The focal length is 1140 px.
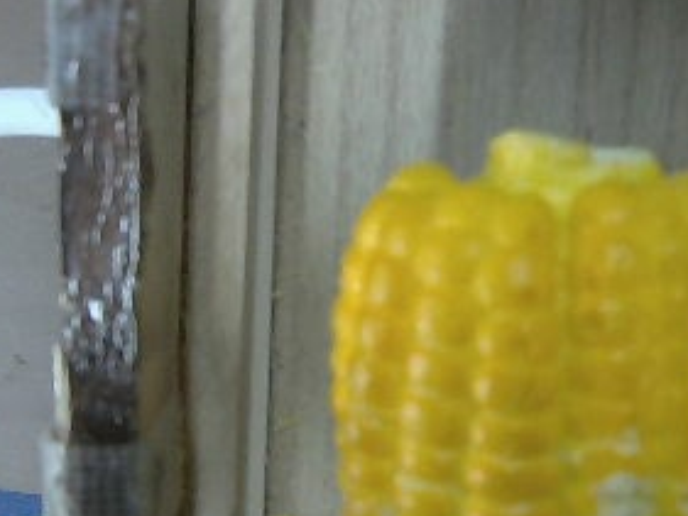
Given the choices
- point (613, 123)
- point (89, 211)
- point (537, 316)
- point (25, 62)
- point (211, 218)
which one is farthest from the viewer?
point (25, 62)

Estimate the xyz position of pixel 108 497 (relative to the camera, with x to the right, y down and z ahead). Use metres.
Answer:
(-0.029, 0.030, 0.145)

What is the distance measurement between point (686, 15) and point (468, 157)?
47mm

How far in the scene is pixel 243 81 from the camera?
0.165 m

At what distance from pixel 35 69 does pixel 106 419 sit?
200mm

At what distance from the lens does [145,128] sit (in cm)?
13.8

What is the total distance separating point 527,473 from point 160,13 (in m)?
0.073

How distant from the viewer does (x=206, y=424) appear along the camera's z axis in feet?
0.569

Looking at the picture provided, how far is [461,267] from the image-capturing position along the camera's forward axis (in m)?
0.107

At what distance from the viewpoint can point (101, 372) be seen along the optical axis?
142 mm

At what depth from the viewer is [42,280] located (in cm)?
33.2

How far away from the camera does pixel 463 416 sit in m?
0.107

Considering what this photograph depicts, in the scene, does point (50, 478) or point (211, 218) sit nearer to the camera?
point (50, 478)

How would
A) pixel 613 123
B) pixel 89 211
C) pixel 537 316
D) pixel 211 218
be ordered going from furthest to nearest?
pixel 613 123
pixel 211 218
pixel 89 211
pixel 537 316

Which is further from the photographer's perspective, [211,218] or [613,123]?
[613,123]

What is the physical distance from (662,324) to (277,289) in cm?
11.5

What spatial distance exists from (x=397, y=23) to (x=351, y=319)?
99 millimetres

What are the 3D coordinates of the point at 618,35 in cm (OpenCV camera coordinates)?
(4.9, -4.0, 20.0)

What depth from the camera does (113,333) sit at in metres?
0.141

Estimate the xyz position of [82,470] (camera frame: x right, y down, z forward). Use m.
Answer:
(-0.032, 0.026, 0.144)

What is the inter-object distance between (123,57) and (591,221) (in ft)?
0.194

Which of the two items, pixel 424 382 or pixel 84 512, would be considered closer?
pixel 424 382

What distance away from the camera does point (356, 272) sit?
0.378ft
